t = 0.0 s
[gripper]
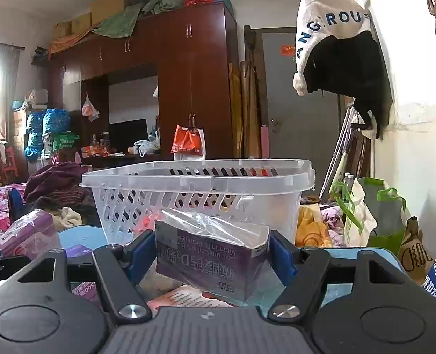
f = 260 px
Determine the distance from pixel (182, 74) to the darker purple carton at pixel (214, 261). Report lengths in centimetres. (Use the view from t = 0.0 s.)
265.6 cm
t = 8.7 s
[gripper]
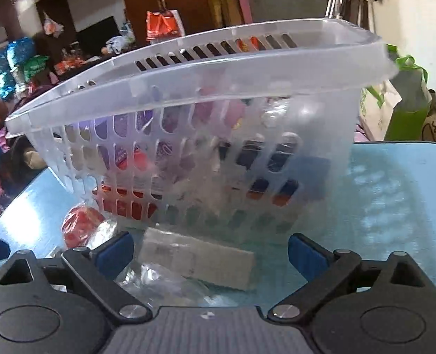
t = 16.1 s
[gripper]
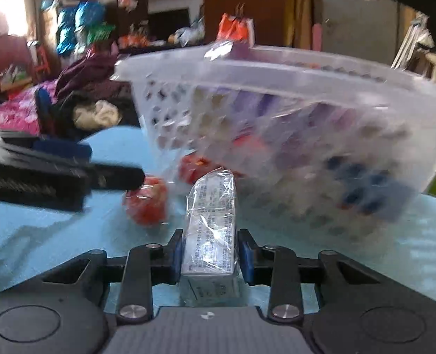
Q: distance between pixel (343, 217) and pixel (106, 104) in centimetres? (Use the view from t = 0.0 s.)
331.3 cm
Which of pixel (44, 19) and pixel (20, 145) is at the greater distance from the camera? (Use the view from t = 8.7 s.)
pixel (44, 19)
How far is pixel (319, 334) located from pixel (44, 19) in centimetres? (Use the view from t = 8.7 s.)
352.8 cm
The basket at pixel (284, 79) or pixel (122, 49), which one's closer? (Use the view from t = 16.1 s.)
the basket at pixel (284, 79)
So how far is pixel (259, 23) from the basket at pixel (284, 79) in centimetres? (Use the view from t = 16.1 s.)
232.9 cm
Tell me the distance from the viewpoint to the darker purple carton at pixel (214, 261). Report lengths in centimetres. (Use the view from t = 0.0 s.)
11.9 cm
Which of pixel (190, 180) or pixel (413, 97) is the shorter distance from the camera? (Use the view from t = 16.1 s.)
pixel (413, 97)
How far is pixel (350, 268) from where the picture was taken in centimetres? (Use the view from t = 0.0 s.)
8.0 cm
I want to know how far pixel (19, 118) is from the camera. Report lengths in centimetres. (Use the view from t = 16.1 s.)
110.4 cm
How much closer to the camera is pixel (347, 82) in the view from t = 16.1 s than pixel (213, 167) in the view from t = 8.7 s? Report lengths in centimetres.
2.7 cm
